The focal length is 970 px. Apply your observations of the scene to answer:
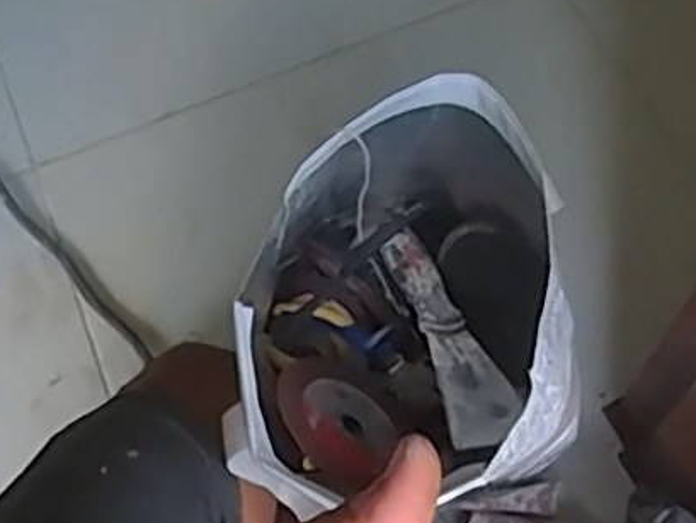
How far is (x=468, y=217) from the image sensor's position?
25.80 inches

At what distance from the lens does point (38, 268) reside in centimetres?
78.1

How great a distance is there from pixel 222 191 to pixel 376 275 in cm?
18.9

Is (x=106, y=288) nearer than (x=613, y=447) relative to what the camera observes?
No

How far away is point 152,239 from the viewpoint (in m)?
0.790

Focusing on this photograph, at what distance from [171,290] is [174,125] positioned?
151 mm

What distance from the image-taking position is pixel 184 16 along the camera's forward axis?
1.010 m

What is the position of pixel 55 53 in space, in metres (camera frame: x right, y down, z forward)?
(-0.293, -0.208, 0.964)

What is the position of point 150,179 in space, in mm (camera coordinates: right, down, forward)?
(-165, -68, 811)

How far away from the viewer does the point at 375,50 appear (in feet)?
2.813

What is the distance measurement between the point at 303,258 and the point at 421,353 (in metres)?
0.135

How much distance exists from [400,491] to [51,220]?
60.9cm

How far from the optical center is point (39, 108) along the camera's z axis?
93.9cm

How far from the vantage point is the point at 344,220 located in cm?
70.5

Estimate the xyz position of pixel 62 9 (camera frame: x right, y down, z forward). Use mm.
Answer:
(-299, -263, 1003)

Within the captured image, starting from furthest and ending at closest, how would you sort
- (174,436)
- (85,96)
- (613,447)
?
1. (85,96)
2. (613,447)
3. (174,436)

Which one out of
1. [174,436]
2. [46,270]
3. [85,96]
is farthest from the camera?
[85,96]

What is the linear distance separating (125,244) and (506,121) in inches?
14.61

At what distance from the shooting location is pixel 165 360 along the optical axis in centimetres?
63.6

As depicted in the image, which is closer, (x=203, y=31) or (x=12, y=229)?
(x=12, y=229)

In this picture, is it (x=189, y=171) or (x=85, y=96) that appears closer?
(x=189, y=171)

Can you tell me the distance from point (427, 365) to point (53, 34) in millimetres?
581

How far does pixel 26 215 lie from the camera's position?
2.636 ft
